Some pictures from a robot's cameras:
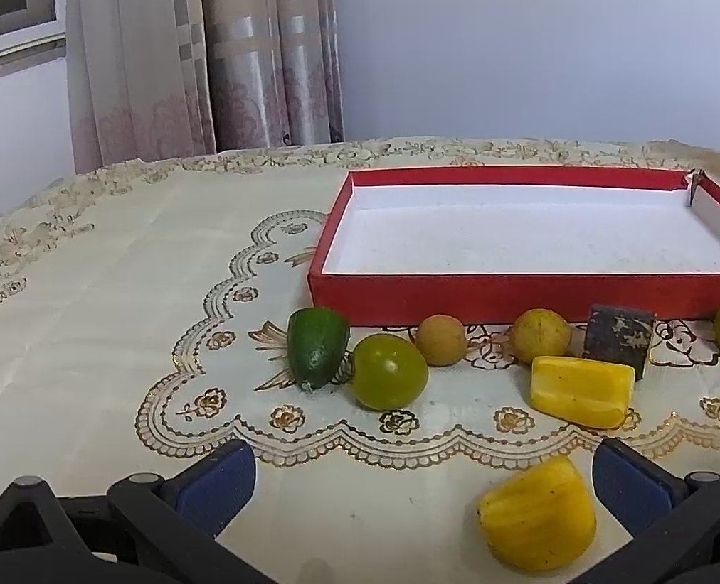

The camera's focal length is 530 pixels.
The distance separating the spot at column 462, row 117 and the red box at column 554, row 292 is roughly 105 centimetres.
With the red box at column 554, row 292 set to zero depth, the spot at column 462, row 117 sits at 95 centimetres.
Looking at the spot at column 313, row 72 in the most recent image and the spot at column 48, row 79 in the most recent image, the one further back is the spot at column 313, row 72 in the most recent image.
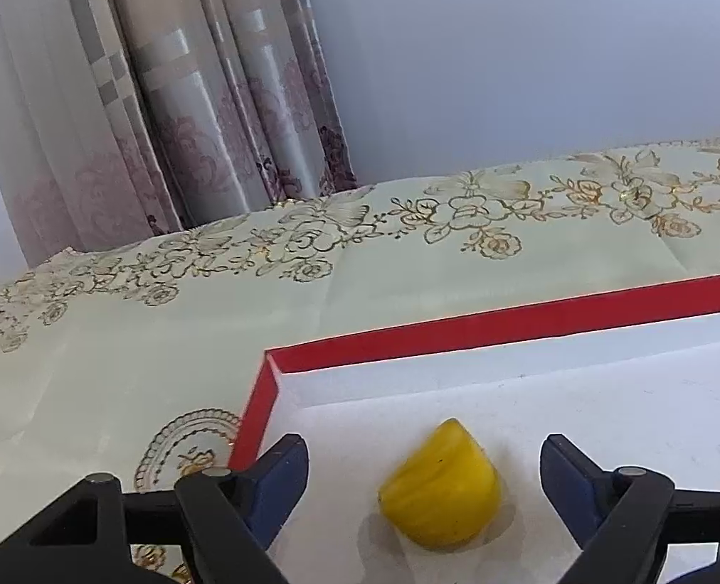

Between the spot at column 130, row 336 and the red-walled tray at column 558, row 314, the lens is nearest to the red-walled tray at column 558, row 314.
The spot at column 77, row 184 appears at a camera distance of 64 centimetres.
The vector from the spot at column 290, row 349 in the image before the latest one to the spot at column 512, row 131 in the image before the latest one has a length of 108 centimetres.
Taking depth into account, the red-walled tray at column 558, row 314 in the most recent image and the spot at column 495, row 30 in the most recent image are 85 centimetres apart.
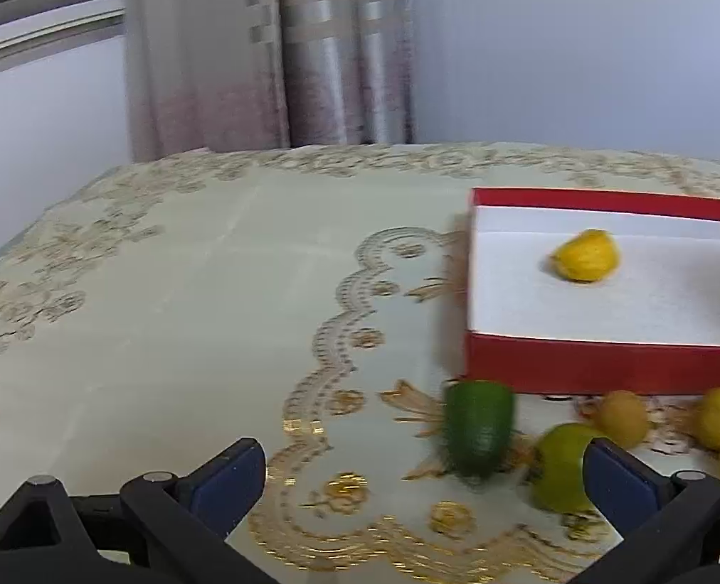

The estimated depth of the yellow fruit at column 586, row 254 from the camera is 30 centimetres.
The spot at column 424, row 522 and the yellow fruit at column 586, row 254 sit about 20 centimetres from each other.
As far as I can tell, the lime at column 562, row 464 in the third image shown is 18 centimetres from the camera.
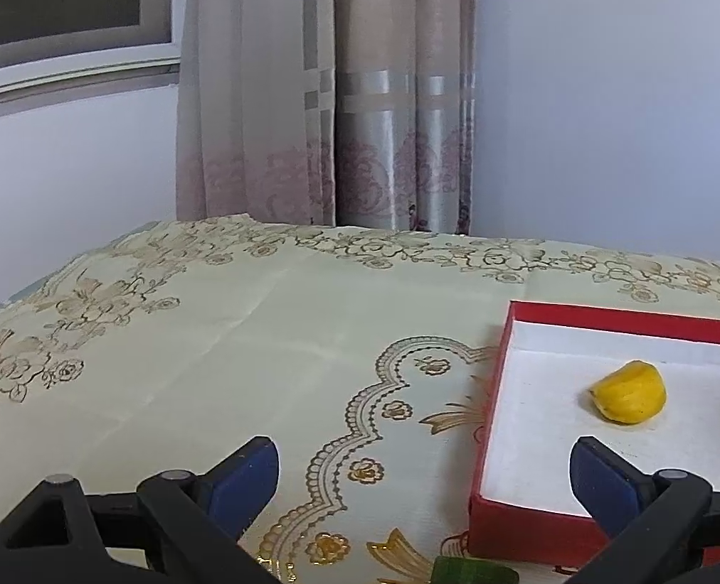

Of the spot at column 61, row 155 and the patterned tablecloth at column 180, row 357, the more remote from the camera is the spot at column 61, row 155.
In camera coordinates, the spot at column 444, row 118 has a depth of 102 centimetres.
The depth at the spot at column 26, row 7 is 64 centimetres.
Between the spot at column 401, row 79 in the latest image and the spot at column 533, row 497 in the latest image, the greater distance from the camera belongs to the spot at column 401, row 79 in the latest image.
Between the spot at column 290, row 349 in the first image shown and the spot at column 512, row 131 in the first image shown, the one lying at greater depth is the spot at column 512, row 131 in the first image shown.
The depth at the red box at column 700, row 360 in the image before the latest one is 21 centimetres.
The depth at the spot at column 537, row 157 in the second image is 99 centimetres.
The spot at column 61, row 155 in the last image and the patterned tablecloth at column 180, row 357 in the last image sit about 59 centimetres from each other.
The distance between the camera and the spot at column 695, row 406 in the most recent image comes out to 27 centimetres.
